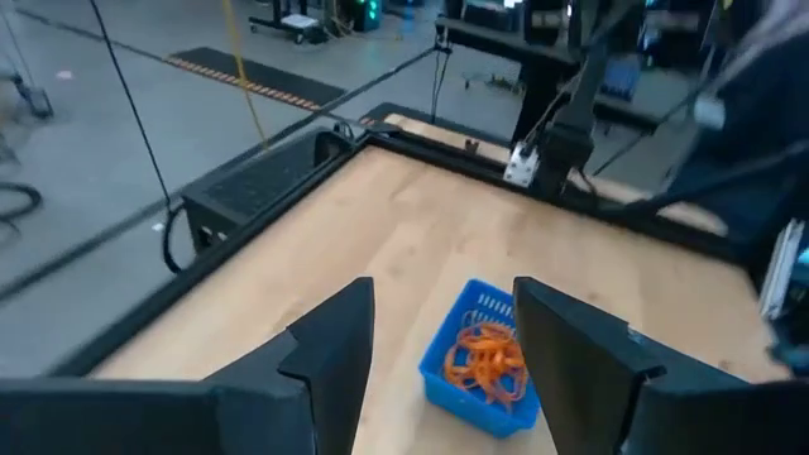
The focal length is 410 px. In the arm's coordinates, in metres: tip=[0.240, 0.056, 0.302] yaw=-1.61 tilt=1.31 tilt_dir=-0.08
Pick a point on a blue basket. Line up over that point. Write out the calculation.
Blue basket: pixel (484, 305)
Where the gripper would land: below the image
Offset right in the image ≈ 0.121 m
Offset up in the image ≈ 0.276 m
Image right, in the arm's axes = (cos(yaw), sin(yaw)) = (cos(-1.61), sin(-1.61)) = (-0.039, -0.999)
Image up, in the arm's axes = (-sin(yaw), cos(yaw)) = (0.999, -0.039)
Move = offset right × image right + offset up × image up = 0.121 × (-0.039, -0.999) + 0.276 × (0.999, -0.039) = (0.271, -0.132) m
Target = tip + move = (0.240, 0.056) + (0.271, -0.132) = (0.511, -0.076) m
Distance to move = √(0.271² + (-0.132)²) = 0.301 m
Lined up before the move (within 0.02 m)? 0.301 ≥ 0.02, so no
